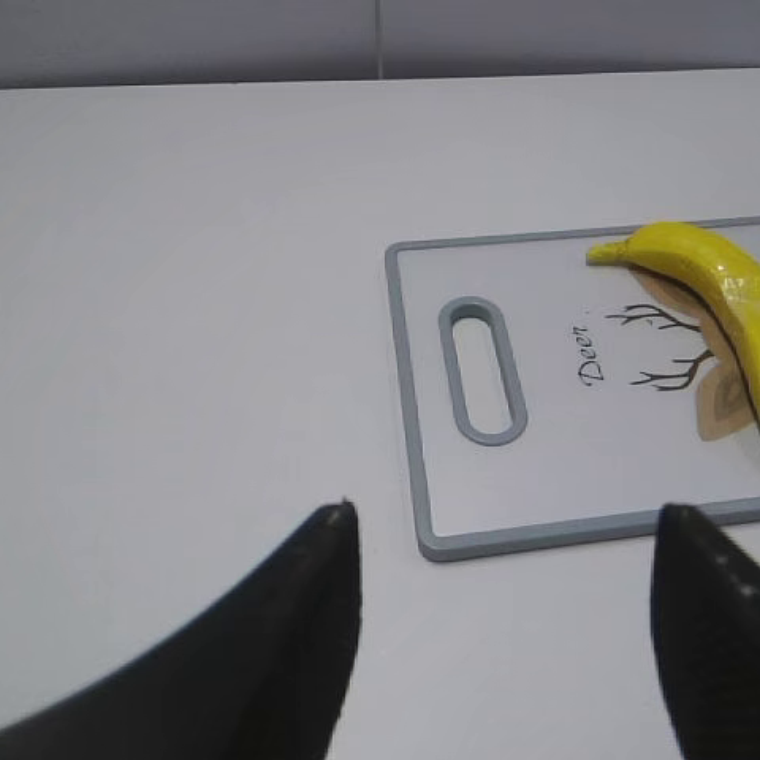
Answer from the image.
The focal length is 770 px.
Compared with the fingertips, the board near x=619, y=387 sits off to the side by 0.070 m right.
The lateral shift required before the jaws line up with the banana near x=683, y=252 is 0.115 m right.
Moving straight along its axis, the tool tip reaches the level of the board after 0.310 m.
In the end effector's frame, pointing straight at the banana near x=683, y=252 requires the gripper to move down.
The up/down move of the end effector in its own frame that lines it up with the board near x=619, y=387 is 0.100 m down.
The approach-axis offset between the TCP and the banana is 0.373 m.
